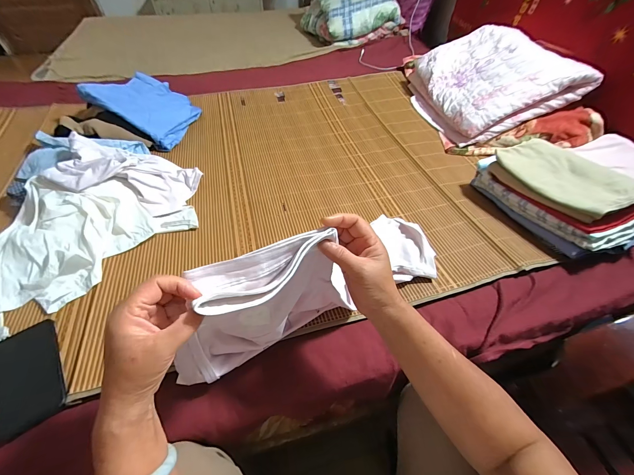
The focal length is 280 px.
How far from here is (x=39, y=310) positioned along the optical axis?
0.48 meters

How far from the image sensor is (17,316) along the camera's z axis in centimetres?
47.2

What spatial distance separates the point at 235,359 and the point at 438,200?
0.59 m

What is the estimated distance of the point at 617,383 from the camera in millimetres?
376

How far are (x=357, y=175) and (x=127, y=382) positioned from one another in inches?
26.57

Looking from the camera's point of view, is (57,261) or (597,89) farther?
(597,89)

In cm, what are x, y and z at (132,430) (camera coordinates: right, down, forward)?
(-16.9, 17.8, 25.3)

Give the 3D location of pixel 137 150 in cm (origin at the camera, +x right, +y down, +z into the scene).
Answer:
(-49.8, -24.2, 76.2)

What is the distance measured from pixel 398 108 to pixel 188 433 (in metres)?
1.10

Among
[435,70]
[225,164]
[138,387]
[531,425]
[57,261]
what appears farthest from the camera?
[435,70]

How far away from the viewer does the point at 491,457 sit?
302 mm

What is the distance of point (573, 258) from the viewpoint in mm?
541

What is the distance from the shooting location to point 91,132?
0.74 meters

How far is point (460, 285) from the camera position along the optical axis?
1.740 ft

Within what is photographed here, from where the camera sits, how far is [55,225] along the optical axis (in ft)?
1.78

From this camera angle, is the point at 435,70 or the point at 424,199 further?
the point at 435,70

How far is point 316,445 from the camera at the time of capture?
693mm

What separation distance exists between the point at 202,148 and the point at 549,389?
0.97 m

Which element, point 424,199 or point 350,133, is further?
point 350,133

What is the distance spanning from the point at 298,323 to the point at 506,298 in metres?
0.39

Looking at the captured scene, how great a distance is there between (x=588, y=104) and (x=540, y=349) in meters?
0.77

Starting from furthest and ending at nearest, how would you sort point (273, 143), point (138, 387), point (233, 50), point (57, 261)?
point (233, 50) > point (273, 143) > point (57, 261) > point (138, 387)

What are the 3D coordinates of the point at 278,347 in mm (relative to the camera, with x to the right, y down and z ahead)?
(-63, 181, 451)
